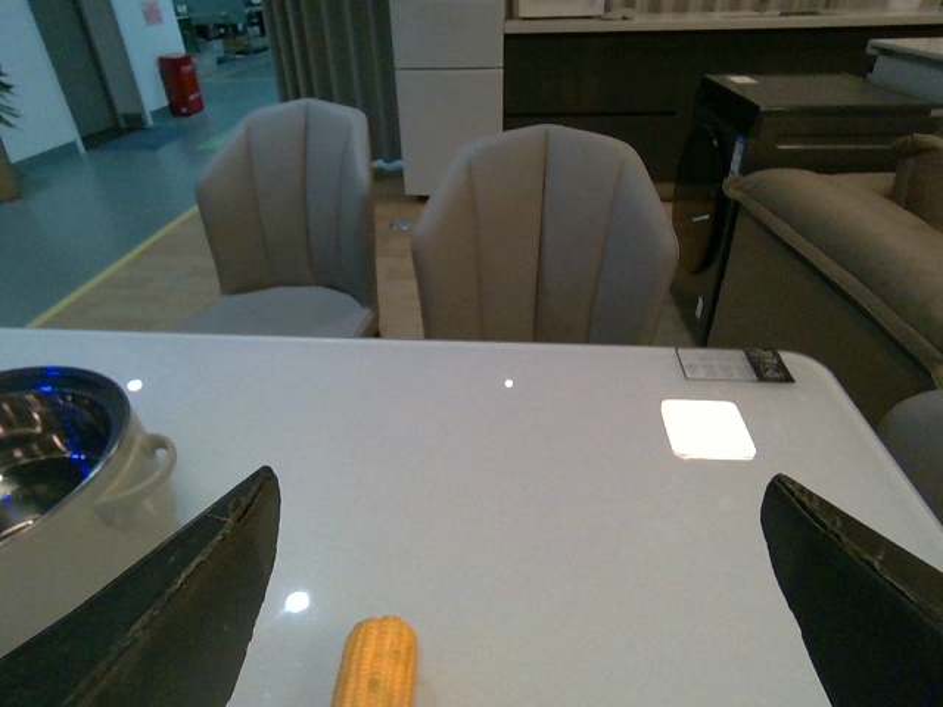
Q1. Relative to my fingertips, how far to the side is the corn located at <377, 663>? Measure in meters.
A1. 0.069 m left

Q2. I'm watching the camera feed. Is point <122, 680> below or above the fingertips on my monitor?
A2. below

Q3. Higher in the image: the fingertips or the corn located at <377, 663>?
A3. the fingertips

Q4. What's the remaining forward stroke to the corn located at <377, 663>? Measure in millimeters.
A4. 152 mm

